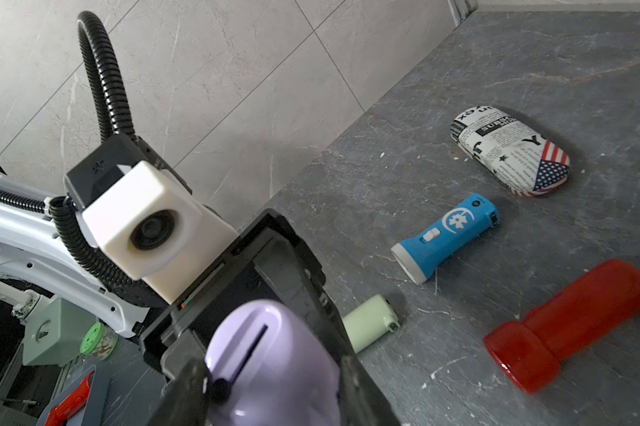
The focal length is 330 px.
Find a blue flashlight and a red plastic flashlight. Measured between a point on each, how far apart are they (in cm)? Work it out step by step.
Blue flashlight: pixel (418, 252), depth ≈ 36.1 cm
Red plastic flashlight: pixel (529, 346), depth ≈ 25.3 cm
Difference across the image ≈ 6.1 cm
Depth difference = 36.1 − 25.3 = 10.8 cm
Straight-line distance = √(difference across the image² + depth difference²) = √(6.1² + 10.8²) = 12.4 cm
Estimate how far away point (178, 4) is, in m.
0.59
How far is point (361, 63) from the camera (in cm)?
72.0
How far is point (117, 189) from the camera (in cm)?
11.4
